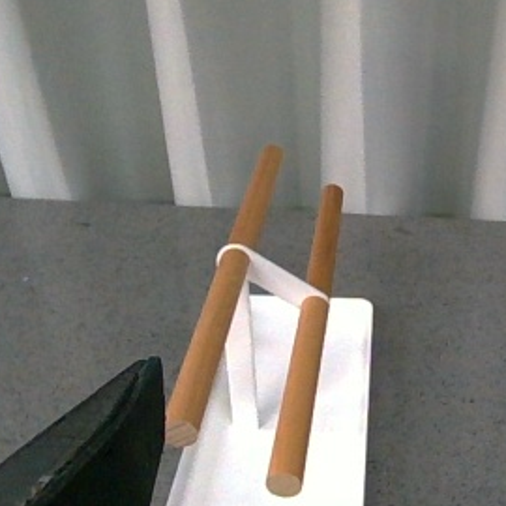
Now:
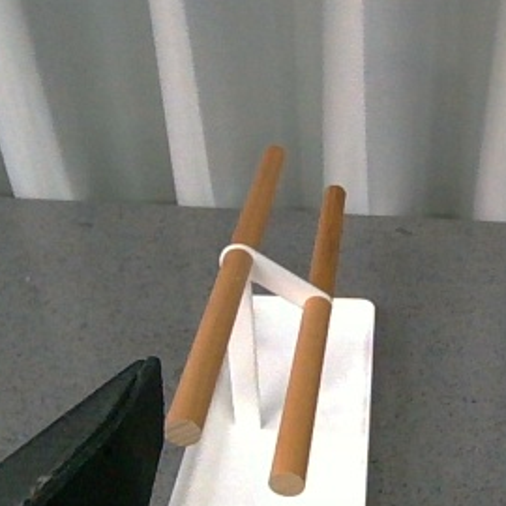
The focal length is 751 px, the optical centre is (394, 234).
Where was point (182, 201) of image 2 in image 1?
[180, 201]
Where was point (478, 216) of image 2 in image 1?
[477, 215]
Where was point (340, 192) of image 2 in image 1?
[337, 191]
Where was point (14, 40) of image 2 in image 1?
[10, 40]
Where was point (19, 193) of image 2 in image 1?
[17, 194]
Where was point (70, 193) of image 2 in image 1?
[67, 193]
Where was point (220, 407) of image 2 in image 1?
[217, 407]
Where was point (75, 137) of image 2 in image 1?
[73, 137]
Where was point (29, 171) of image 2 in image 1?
[26, 171]
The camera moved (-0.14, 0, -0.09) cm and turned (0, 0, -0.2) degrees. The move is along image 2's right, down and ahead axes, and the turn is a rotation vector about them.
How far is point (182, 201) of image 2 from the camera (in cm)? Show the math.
Match in image 1: (180, 201)
Lens distortion: small
Without the rotation = (180, 201) rotated by (0, 0, 0.2) degrees = (180, 200)
Parallax in x = 180 - 182 = -2 px, too small to triangulate
Estimated depth ~ 70.4 cm
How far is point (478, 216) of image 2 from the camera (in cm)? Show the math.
Match in image 1: (477, 215)
Lens distortion: small
Without the rotation = (477, 215) rotated by (0, 0, 0.2) degrees = (477, 215)
Parallax in x = 477 - 478 = -1 px, too small to triangulate
Estimated depth ~ 70.9 cm
